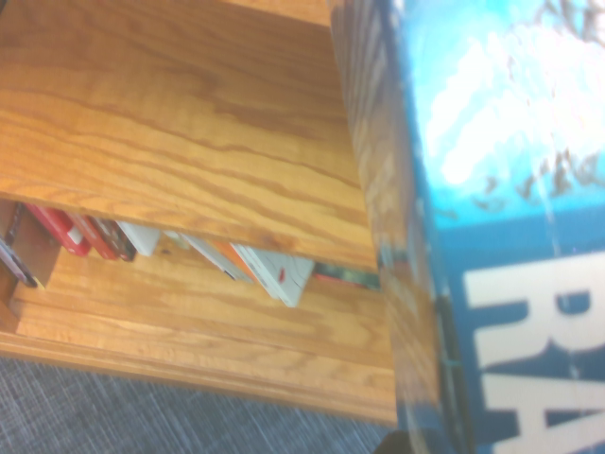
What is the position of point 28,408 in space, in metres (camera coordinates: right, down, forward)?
(-0.439, 0.299, 0.924)

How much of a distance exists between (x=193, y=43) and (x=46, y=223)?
1.154ft

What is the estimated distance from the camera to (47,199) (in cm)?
58.0

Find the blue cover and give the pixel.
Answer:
(511,208)

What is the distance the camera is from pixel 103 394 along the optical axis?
0.952m

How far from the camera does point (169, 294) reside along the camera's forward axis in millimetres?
929

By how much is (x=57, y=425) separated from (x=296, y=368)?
0.391 m

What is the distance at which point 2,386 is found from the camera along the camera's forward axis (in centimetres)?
93.0

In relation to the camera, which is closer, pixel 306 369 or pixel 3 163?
pixel 3 163

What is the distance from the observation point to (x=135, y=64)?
66.5 cm

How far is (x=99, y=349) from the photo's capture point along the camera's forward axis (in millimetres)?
887

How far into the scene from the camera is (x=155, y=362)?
897 millimetres

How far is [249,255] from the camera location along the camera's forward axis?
0.853 metres

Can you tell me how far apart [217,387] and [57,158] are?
1.581 feet

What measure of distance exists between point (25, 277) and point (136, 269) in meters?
0.161

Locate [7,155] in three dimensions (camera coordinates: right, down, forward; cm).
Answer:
(-30.5, -6.7, 59.5)

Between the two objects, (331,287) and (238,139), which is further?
(331,287)
